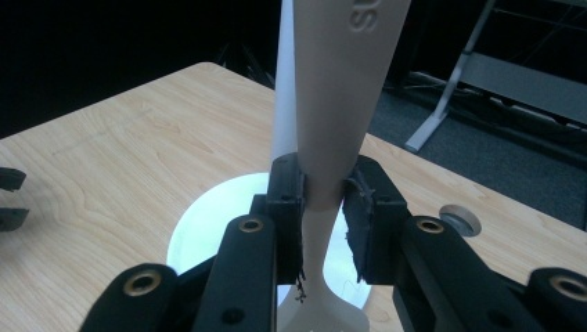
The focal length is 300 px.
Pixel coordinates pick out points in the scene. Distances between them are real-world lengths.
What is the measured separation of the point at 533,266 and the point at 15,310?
0.507 meters

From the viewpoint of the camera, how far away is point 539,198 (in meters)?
1.252

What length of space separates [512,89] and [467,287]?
1.662 metres

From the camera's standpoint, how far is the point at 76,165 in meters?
0.389

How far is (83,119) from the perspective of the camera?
461 mm

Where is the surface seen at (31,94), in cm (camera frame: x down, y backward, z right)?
(-24.7, -104.1, -91.3)

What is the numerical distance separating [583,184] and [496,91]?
554mm

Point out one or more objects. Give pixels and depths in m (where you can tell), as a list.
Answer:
- small round metal disc (458,219): 0.374 m
- utensil (339,89): 0.068 m
- pole (285,83)

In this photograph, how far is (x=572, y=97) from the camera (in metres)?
1.248

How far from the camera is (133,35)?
119.6 centimetres

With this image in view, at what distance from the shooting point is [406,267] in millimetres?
73

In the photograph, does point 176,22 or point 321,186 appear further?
point 176,22

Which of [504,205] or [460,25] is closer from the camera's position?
[504,205]

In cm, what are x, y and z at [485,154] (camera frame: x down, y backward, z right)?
(-5.5, -144.5, 92.9)

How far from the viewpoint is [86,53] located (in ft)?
3.623

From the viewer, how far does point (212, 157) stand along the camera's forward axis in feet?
1.379

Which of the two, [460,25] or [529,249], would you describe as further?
[460,25]

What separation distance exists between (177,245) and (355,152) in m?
0.268
